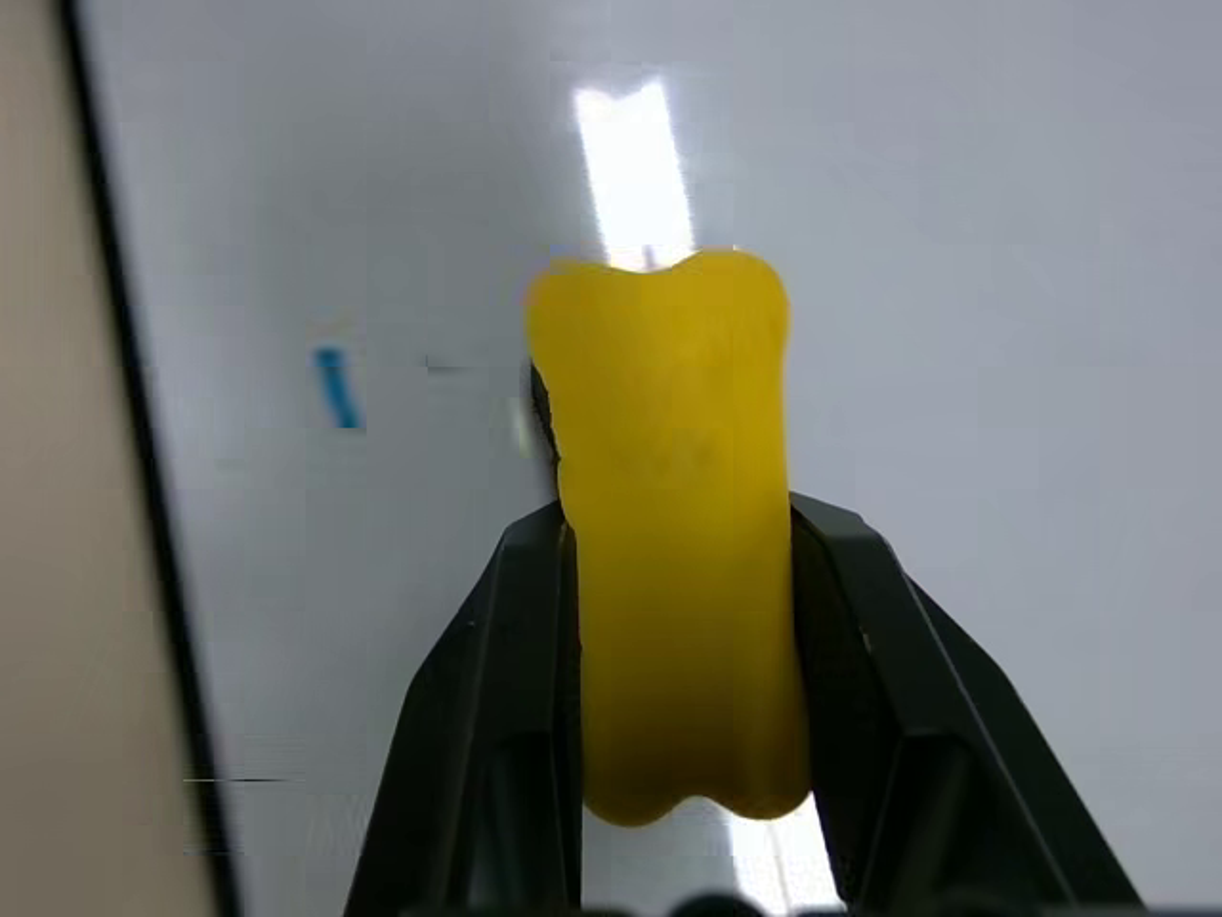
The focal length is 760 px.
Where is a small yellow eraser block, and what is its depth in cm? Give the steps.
Position in the image: (659, 363)
Endpoints: (655, 273), (684, 798)
Apparent span = √((684 − 655)² + (798 − 273)²) = 526 px
Actual span ≈ 5.9 cm
Depth = focal length × actual span ÷ apparent span = 760 × 5.9 ÷ 526 = 8.5 cm
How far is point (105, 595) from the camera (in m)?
0.115
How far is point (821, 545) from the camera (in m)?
0.079
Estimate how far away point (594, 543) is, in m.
0.084
